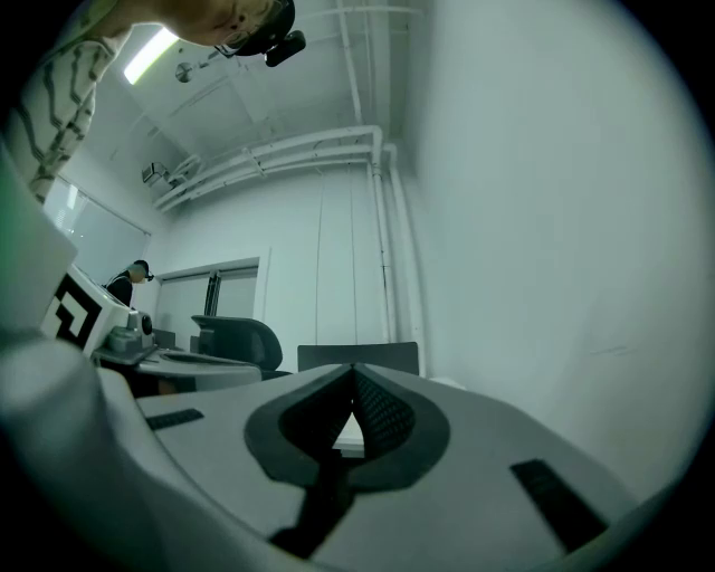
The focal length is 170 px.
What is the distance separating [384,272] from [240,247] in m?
1.45

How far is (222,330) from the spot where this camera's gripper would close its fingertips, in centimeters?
44.5

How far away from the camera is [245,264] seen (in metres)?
1.54

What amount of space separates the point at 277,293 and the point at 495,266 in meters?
1.47

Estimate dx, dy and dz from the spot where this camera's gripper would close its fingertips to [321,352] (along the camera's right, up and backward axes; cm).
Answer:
(-23.2, -39.5, -95.7)

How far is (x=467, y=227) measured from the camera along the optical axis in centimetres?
82.0

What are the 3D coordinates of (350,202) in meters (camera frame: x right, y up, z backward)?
(-0.067, 0.771, -1.499)

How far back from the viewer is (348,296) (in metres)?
1.27

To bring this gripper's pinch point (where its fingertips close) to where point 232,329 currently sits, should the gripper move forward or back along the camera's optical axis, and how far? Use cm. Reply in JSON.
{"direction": "forward", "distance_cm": 27.9}

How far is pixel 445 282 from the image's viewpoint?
116.4 centimetres

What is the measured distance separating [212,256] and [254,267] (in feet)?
1.85

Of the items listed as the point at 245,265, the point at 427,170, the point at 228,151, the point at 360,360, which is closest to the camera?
the point at 360,360

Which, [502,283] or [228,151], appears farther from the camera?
[228,151]

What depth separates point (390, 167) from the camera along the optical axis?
1.52m

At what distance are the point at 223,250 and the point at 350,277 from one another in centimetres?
143.5

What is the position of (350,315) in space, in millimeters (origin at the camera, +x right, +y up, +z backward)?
(-52, -228, -1236)

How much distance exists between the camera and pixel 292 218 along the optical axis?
1.52m

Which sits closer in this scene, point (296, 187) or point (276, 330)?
point (276, 330)

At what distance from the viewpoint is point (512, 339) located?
52.0 cm

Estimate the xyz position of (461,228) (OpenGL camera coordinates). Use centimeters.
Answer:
(61.5, 33.2, -87.8)

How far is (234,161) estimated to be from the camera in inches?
53.06

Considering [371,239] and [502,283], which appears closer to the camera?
[502,283]

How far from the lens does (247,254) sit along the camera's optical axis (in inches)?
58.01

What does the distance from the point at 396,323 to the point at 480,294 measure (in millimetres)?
600

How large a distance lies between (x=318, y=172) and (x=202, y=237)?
1.65 m

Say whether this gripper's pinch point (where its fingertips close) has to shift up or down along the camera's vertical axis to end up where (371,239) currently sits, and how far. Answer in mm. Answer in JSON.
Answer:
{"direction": "up", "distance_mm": 428}

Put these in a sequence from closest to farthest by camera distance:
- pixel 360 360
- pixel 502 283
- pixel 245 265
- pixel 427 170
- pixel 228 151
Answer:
pixel 502 283, pixel 360 360, pixel 427 170, pixel 245 265, pixel 228 151
